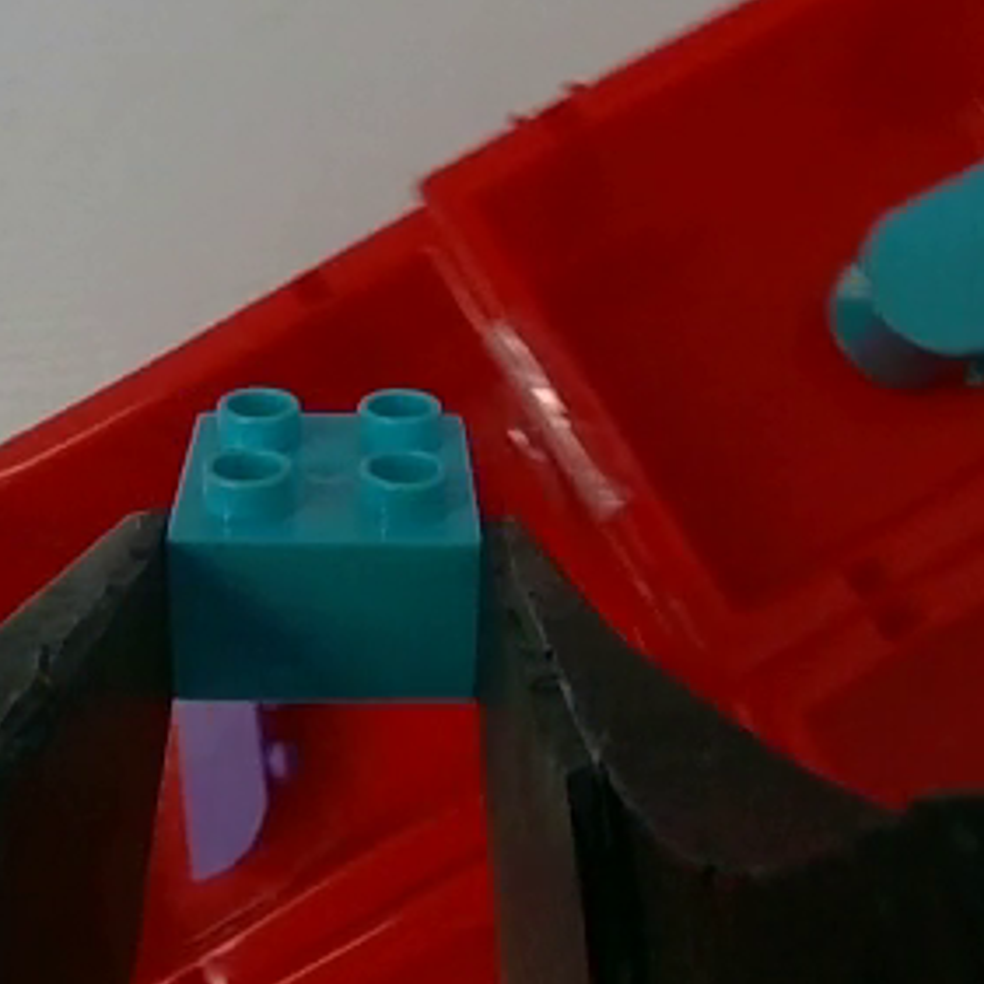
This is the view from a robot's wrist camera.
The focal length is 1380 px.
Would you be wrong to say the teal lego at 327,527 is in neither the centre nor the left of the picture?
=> yes
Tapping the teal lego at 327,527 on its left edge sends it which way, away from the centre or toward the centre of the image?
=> toward the centre
